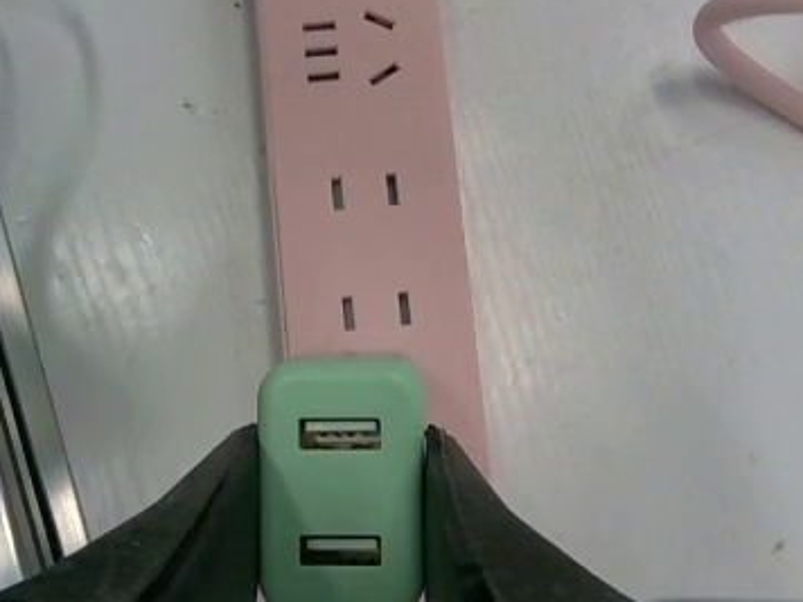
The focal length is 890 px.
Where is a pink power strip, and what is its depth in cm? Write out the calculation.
Pixel: (348, 21)
Endpoints: (268, 149), (449, 129)
Size in the image = sqrt((449 - 268)^2 + (149 - 129)^2) = 182 px
Physical size: about 4.3 cm
Depth = focal length * physical size / size in the image = 890 * 4.3 / 182 = 21.0 cm
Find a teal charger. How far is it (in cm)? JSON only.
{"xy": [339, 418], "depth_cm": 13.6}
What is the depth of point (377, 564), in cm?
9.0
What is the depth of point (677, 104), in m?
0.238
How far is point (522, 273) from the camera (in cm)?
23.1
